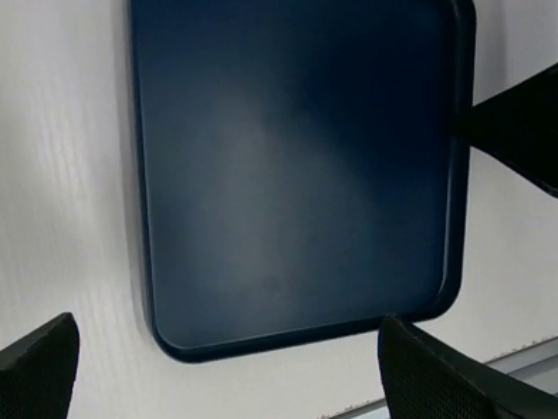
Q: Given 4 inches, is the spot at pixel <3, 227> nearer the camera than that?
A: no
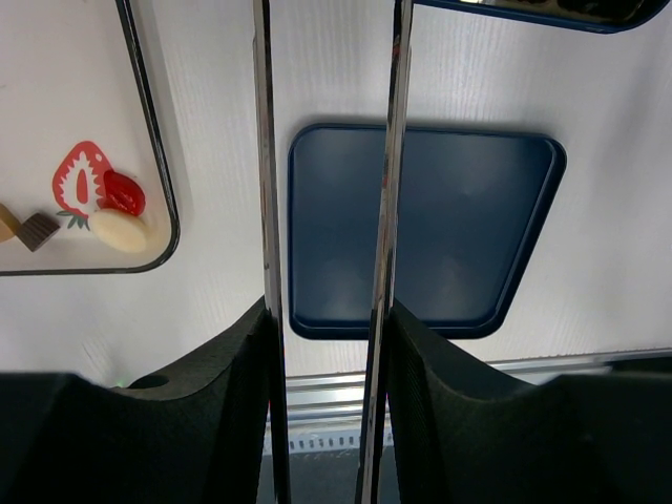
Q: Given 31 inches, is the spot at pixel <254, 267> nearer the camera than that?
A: yes
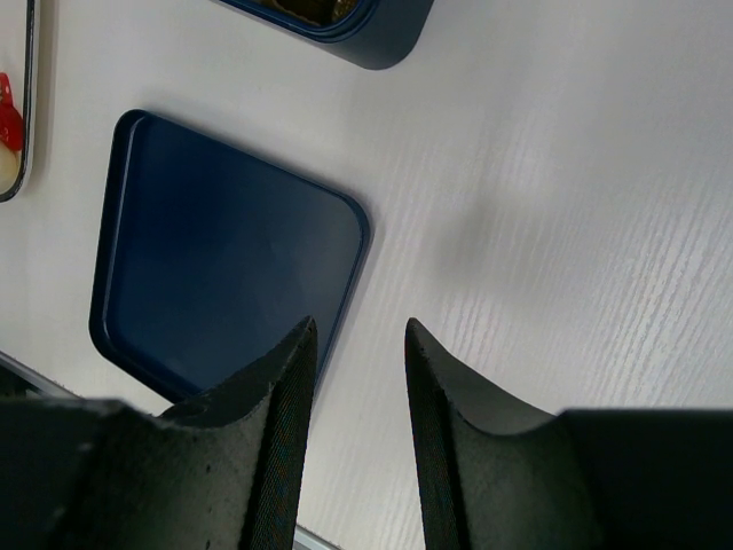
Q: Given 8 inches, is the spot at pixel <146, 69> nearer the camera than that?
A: no
